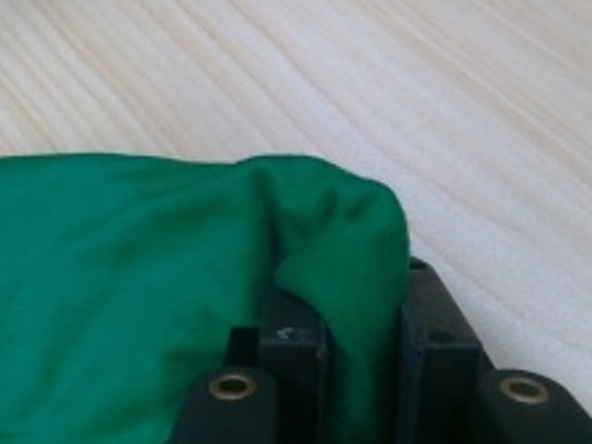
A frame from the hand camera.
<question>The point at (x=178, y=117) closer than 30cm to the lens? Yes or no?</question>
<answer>Yes.</answer>
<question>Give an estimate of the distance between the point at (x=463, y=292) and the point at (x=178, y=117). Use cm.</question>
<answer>About 11cm, straight-line.</answer>
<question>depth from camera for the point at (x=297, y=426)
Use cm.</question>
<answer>8cm.</answer>
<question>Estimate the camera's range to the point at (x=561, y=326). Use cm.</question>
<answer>Its depth is about 16cm.</answer>
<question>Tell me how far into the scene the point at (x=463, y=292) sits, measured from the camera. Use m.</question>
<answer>Depth: 0.16m.</answer>
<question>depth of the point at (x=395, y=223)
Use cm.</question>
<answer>Maybe 9cm.</answer>
